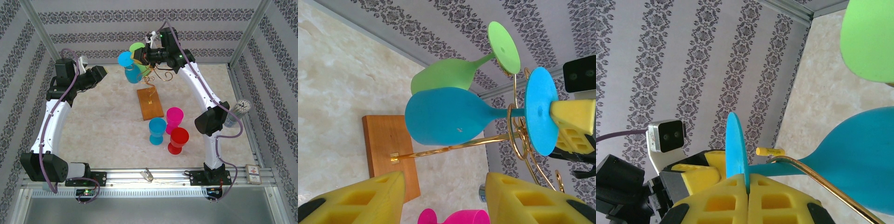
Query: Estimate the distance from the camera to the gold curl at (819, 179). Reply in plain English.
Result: It's about 91mm away.
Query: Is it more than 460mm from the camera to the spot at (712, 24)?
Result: Yes
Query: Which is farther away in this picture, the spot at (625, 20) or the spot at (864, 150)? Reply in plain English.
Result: The spot at (625, 20) lies farther out.
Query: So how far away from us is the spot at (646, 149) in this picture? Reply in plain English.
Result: About 604mm from the camera.
